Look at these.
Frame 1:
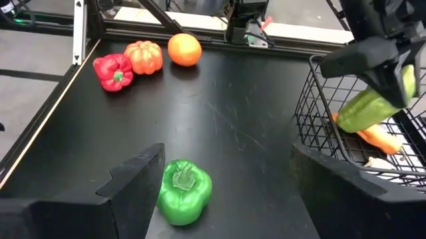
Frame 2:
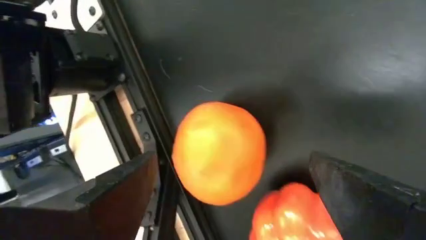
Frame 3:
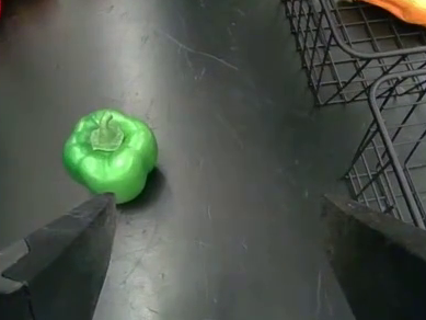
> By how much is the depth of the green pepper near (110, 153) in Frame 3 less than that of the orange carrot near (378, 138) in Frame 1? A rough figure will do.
11 centimeters
